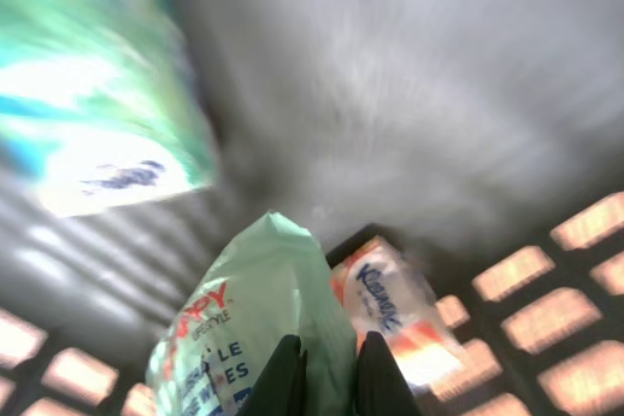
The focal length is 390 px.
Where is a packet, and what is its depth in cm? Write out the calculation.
Position in the image: (382, 289)
Endpoints: (360, 249), (430, 382)
Size in the image = sqrt((430 - 360)**2 + (382 - 249)**2) = 150 px
Physical size ~ 5.5 cm
Distance from the camera = focal length * physical size / size in the image = 390 * 5.5 / 150 = 14.3 cm
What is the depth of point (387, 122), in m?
0.144
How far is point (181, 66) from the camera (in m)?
0.118
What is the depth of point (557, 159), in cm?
15.8
